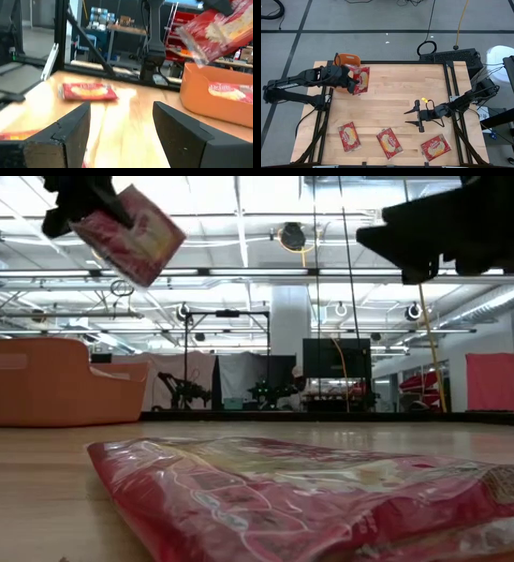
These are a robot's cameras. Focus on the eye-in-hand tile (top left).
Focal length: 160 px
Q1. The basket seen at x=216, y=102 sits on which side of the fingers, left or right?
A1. right

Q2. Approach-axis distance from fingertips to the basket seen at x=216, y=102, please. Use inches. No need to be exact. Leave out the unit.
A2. 11

